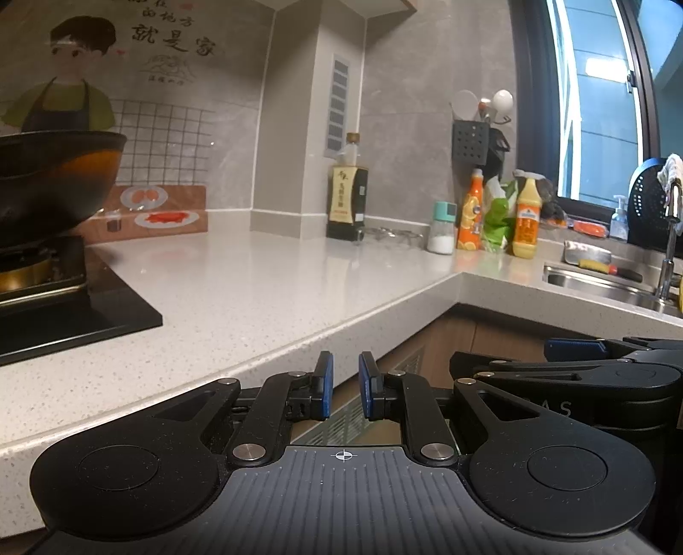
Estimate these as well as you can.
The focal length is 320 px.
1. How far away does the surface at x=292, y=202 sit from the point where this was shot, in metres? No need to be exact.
0.76
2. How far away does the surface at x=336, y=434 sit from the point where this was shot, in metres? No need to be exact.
0.34
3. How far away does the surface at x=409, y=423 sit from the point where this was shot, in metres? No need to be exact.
0.07
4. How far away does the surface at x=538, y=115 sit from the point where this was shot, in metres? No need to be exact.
0.87
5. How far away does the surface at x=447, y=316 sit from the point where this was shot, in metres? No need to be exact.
0.54
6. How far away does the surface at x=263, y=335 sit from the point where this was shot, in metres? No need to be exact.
0.24
